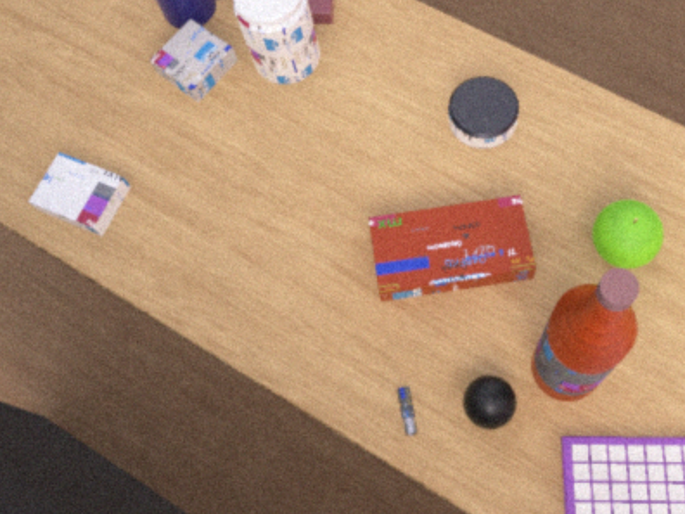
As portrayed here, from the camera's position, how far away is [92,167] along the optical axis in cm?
102.9

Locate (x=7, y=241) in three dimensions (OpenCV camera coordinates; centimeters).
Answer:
(-79.2, -3.9, 207.1)

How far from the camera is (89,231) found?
1032 mm

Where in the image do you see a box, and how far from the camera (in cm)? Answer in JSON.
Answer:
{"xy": [80, 194], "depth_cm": 101.9}

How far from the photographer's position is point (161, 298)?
996mm

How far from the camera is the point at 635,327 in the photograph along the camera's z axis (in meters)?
0.73

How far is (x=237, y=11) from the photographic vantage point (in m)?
0.96

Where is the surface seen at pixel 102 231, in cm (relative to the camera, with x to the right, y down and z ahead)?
(-28.3, -3.2, 102.6)

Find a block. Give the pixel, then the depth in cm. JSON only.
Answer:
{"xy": [320, 4], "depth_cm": 107.4}

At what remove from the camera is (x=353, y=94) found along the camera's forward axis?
105.6 centimetres

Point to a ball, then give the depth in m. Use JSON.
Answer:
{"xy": [490, 402], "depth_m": 0.859}

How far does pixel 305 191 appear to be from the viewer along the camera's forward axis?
1.02 metres

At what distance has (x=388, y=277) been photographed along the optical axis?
93.3 centimetres

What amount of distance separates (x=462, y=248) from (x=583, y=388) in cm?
20.4

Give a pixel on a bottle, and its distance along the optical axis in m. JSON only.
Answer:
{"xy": [587, 336], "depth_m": 0.706}
